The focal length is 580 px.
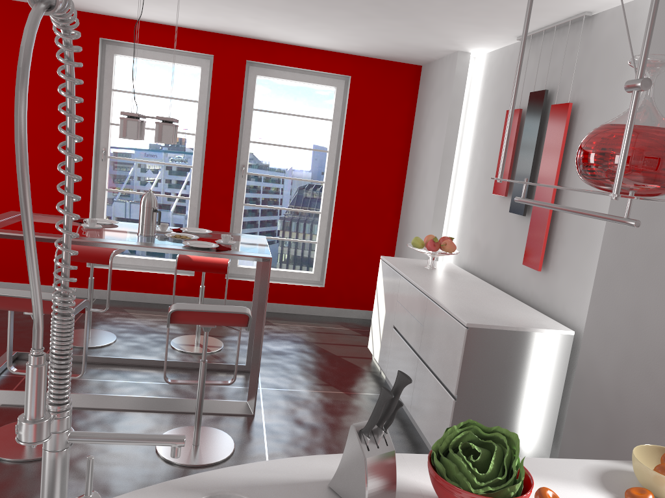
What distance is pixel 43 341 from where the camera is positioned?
4.30 metres

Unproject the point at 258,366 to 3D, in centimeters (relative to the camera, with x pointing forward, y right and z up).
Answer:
(349, -45, -71)

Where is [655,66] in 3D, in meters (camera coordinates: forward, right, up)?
(1.09, 0.61, 0.35)

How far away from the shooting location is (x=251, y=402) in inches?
140

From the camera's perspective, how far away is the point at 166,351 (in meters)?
3.13

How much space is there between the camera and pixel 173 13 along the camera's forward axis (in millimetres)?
4694

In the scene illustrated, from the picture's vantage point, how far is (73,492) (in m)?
2.59

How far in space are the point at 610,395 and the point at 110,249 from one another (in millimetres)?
3401

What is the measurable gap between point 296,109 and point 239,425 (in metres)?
3.30

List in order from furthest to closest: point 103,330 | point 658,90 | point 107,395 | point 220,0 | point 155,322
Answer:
point 155,322, point 103,330, point 220,0, point 107,395, point 658,90

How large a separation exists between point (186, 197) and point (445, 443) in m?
4.74

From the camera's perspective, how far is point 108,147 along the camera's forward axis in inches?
213

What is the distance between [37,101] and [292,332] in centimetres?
308

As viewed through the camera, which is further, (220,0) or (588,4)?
(220,0)

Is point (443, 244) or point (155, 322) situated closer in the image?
point (443, 244)

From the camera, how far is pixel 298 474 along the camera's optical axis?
4.48 ft

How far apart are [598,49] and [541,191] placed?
0.85 m

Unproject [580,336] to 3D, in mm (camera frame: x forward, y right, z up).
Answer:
(3109, 1338, -475)

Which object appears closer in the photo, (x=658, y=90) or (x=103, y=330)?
(x=658, y=90)

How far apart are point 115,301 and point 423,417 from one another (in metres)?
3.40

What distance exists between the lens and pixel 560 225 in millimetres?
3393

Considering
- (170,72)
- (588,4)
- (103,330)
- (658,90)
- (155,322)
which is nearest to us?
(658,90)

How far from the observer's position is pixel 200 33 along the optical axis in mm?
5257
